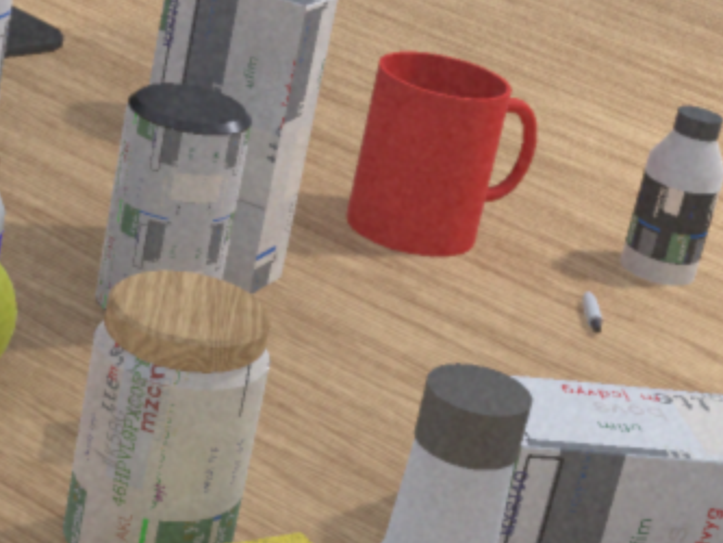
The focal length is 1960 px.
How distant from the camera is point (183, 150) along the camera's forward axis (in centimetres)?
101.1

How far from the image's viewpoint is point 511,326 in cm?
115.8

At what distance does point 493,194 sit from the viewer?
1278mm

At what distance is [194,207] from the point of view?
1025 millimetres

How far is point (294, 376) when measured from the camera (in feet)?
3.419

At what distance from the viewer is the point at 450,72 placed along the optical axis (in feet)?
4.154

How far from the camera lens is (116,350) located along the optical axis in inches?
31.60

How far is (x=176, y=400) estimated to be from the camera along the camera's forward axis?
79.4 centimetres
